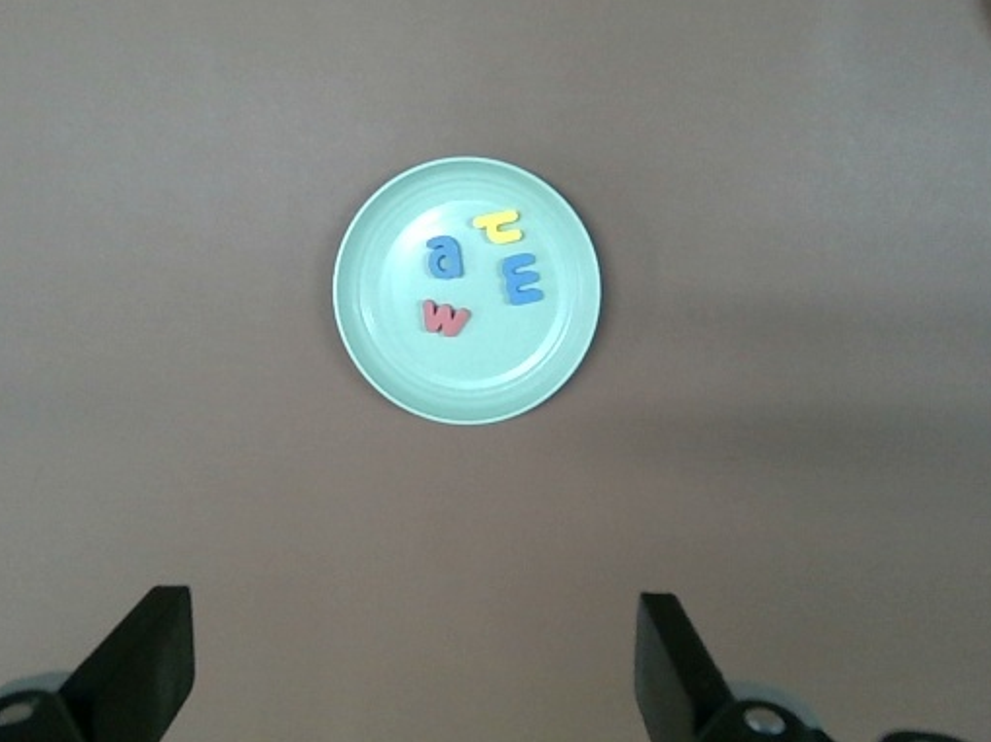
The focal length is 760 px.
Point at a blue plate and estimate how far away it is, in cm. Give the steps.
Position in the image: (468, 273)
Endpoints: (333, 291), (598, 291)
Size in the image = 598 - 333 = 265 px
Real size ≈ 19.8 cm
Depth = focal length * real size / size in the image = 760 * 19.8 / 265 = 56.8 cm
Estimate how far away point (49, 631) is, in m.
0.654
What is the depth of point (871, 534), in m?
0.600
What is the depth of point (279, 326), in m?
0.600
